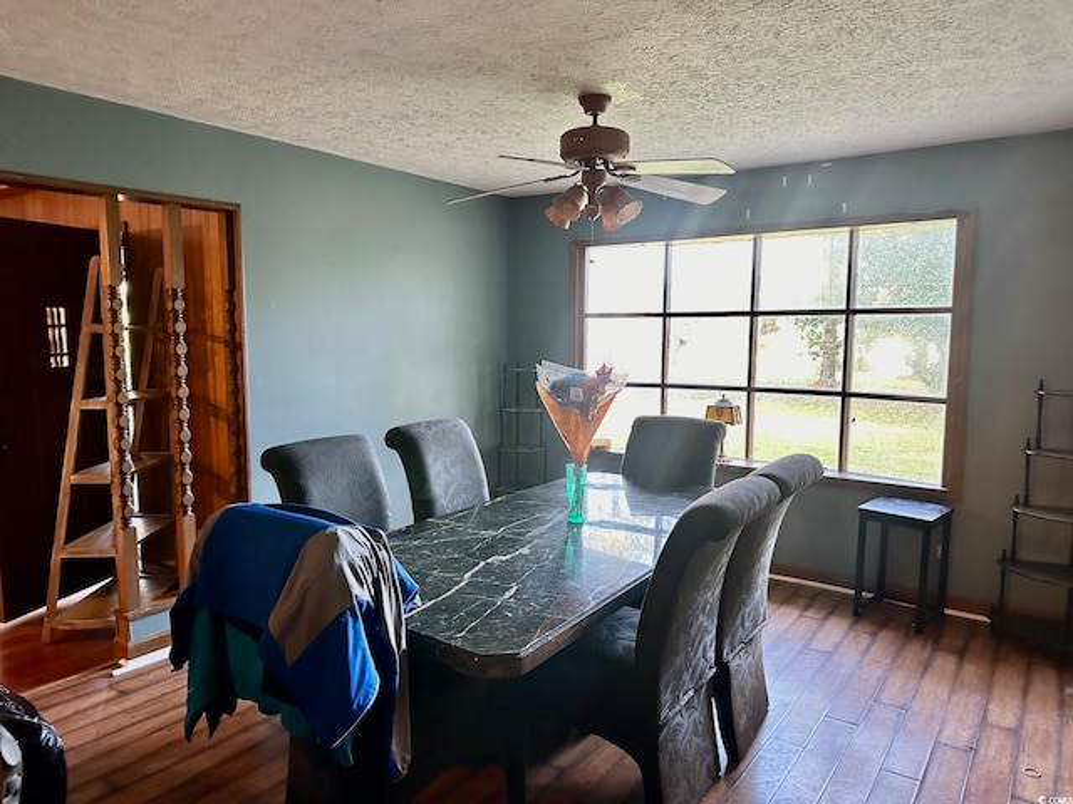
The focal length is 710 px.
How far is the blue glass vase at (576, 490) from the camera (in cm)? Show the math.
Endpoints: (575, 464), (575, 524)
Physical size ≈ 23.5 cm
Size in the image = 524 − 464 = 60 px
Depth = focal length × physical size ÷ size in the image = 710 × 23.5 ÷ 60 = 278.1 cm
